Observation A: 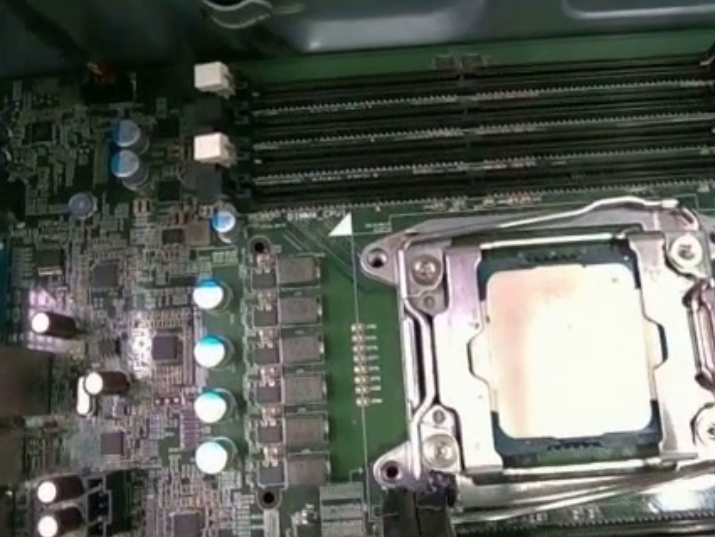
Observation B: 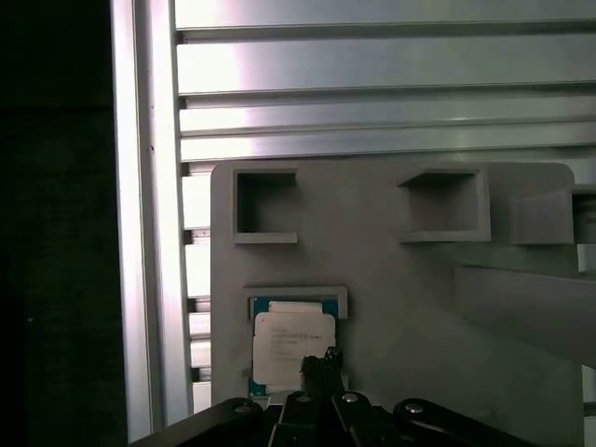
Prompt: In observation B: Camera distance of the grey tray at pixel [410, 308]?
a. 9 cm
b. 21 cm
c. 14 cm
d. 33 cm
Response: b. 21 cm

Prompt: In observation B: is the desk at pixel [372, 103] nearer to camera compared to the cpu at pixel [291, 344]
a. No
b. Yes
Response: a. No

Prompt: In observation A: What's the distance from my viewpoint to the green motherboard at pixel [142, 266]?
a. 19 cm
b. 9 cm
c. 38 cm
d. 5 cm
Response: a. 19 cm

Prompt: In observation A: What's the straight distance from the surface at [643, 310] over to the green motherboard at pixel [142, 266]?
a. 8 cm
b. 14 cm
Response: b. 14 cm

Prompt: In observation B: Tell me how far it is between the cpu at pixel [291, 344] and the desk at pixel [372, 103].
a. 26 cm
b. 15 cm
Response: b. 15 cm

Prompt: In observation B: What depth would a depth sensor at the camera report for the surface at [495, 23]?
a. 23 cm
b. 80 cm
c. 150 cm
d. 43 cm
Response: a. 23 cm

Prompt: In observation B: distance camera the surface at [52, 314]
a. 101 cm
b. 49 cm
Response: a. 101 cm

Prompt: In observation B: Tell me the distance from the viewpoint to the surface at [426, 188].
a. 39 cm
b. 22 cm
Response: b. 22 cm

